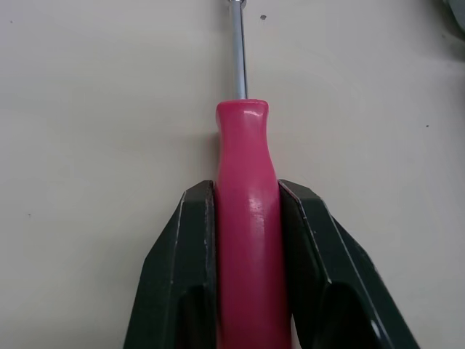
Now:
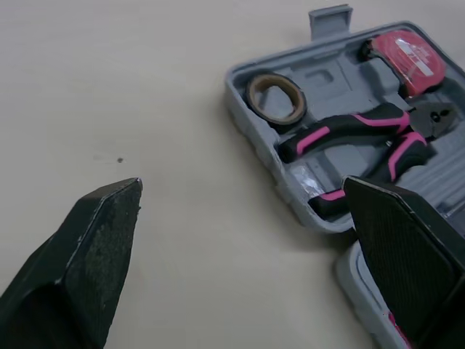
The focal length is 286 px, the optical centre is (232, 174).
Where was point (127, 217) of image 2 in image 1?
on the gripper
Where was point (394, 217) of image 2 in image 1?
on the gripper
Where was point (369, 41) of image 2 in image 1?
out of view
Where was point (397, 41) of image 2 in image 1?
out of view
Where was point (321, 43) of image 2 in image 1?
out of view
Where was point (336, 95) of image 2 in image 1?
out of view
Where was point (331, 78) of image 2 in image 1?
out of view
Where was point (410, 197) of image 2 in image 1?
on the gripper
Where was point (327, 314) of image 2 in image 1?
out of view
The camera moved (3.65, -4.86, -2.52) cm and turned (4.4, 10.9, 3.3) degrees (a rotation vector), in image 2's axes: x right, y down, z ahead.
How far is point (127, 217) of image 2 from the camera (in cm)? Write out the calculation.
Same point in image 1: it moves with the camera, so can't triangulate
Estimated depth ≈ 8.4 cm
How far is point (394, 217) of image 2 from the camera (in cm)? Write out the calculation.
Same point in image 1: it moves with the camera, so can't triangulate
Estimated depth ≈ 7.1 cm
